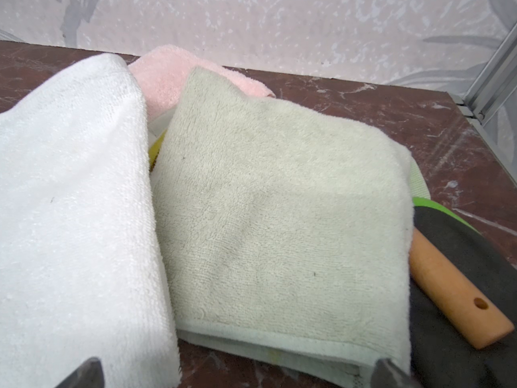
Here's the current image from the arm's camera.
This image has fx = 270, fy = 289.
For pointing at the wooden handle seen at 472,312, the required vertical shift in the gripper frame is down.
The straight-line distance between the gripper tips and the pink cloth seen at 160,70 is 29.5 cm.
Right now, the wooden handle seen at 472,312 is 14.4 cm from the gripper tips.
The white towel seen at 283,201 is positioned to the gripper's right.
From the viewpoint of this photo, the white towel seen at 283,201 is 18.3 cm away.
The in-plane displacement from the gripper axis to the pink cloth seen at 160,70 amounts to 8.7 cm left and 8.9 cm up.
